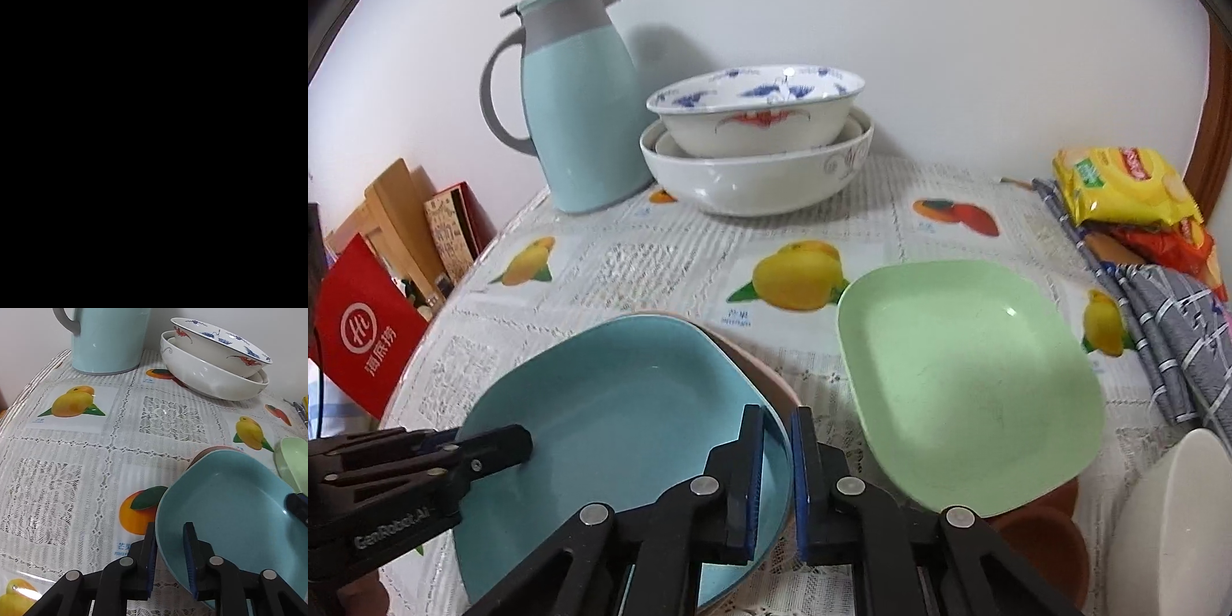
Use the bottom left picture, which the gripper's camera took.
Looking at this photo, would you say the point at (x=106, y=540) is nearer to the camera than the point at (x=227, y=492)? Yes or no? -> Yes.
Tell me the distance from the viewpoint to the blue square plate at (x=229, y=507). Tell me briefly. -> Roughly 145 mm from the viewpoint.
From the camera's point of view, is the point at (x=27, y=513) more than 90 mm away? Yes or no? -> Yes.
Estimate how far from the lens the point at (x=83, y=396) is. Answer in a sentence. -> I'd say 212 mm.
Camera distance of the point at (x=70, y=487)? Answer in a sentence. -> It's roughly 144 mm from the lens.
